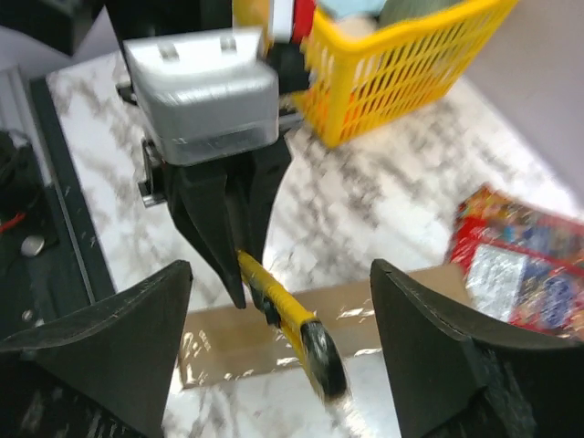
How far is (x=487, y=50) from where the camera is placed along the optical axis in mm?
624

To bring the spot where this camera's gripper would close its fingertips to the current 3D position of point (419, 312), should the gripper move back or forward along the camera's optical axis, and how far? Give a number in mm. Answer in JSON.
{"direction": "back", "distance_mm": 56}

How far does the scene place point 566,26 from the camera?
0.496m

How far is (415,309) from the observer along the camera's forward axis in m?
0.096

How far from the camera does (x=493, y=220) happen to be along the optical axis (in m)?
0.527

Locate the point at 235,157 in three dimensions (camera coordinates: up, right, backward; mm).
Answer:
(33, -30, -186)

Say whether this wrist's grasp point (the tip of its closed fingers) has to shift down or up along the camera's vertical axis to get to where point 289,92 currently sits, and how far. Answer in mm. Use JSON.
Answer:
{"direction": "up", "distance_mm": 66}

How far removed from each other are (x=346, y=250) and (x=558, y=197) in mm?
372

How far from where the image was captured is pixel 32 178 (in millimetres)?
545

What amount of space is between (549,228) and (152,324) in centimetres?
57.1

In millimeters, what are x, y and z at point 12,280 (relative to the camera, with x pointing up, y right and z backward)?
(-84, -399, -501)

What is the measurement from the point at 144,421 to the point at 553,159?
710 mm

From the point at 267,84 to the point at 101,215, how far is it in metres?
0.522

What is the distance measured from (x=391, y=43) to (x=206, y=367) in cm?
37.7

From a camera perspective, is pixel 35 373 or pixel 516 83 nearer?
pixel 35 373

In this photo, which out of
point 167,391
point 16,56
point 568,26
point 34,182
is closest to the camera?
point 167,391

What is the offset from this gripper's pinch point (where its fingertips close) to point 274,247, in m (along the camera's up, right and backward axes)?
(-0.020, -0.024, -0.385)

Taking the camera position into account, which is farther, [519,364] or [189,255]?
[189,255]

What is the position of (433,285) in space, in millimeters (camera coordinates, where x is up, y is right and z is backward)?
(-59, 127, -326)

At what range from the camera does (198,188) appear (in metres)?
0.170

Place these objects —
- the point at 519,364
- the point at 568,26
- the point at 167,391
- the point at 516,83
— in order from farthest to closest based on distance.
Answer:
the point at 516,83
the point at 568,26
the point at 167,391
the point at 519,364

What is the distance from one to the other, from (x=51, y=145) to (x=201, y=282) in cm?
36.6

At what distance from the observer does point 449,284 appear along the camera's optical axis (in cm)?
32.7

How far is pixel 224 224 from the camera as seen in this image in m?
0.200

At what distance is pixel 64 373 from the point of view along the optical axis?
6.9 centimetres

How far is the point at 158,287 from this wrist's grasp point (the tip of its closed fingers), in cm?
5.1

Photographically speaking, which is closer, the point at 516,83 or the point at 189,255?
the point at 189,255
